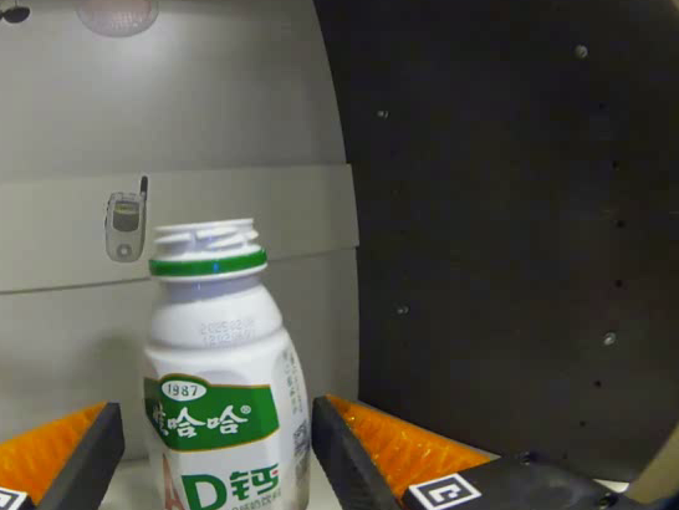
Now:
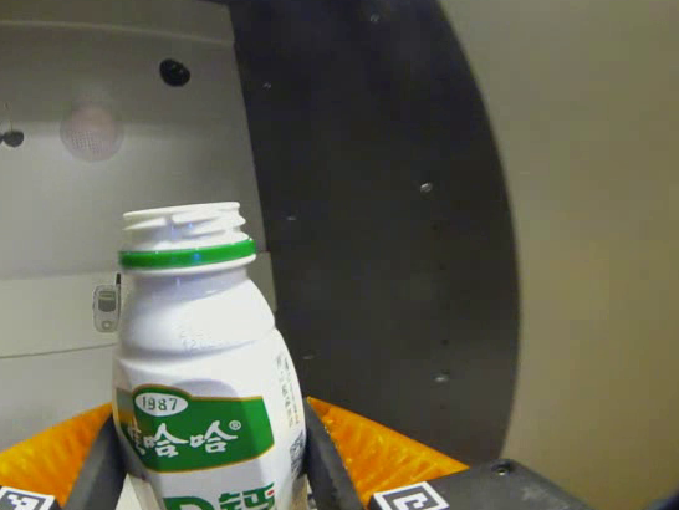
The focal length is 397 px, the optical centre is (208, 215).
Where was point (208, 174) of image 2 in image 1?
[267, 59]
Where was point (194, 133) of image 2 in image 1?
[248, 13]
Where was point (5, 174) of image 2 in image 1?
[5, 52]
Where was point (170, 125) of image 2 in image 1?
[218, 3]
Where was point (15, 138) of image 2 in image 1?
[18, 14]
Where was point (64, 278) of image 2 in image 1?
[73, 180]
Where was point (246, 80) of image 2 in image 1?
out of view
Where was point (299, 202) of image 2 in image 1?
[389, 91]
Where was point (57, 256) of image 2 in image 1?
[63, 153]
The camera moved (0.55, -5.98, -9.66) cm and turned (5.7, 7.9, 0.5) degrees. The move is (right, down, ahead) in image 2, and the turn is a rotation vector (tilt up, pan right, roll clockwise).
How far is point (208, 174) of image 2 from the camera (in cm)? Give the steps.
In image 1: (267, 59)
Lens distortion: too large to triangulate
Depth by eye ≈ 40.5 cm
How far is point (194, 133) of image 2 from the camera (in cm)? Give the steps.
In image 1: (248, 13)
Lens distortion: too large to triangulate
Depth by eye ≈ 40.7 cm
